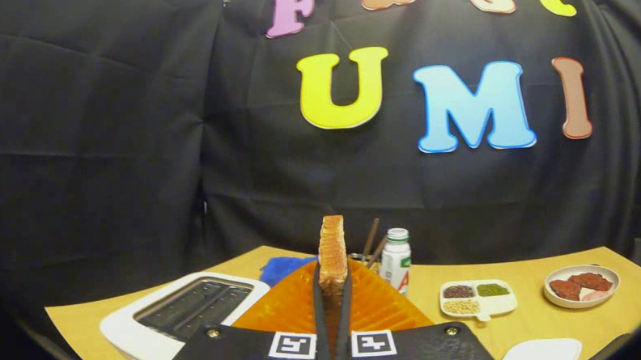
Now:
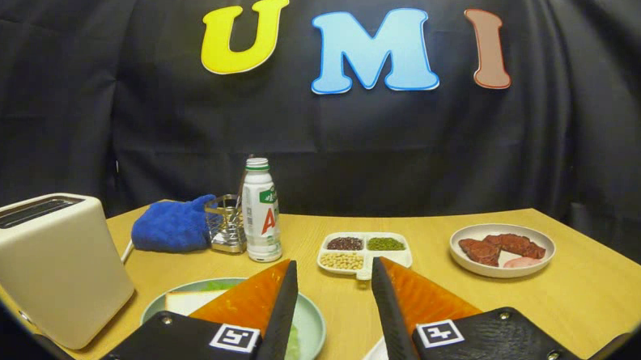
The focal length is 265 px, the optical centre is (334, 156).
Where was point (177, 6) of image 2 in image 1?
[263, 48]
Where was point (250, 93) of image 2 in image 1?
[354, 148]
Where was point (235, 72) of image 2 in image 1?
[341, 127]
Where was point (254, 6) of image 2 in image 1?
[351, 55]
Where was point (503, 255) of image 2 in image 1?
[583, 291]
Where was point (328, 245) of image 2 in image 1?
[446, 293]
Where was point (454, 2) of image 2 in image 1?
[541, 49]
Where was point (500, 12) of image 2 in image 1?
[580, 57]
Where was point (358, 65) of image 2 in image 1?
[463, 124]
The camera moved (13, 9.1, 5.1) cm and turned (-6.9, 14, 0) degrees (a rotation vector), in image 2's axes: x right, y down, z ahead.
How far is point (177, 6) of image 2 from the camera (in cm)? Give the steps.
Match in image 1: (263, 48)
Lens distortion: too large to triangulate
Depth by eye: about 77.8 cm
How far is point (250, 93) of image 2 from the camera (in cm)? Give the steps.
Match in image 1: (354, 148)
Lens distortion: too large to triangulate
Depth by eye: about 76.9 cm
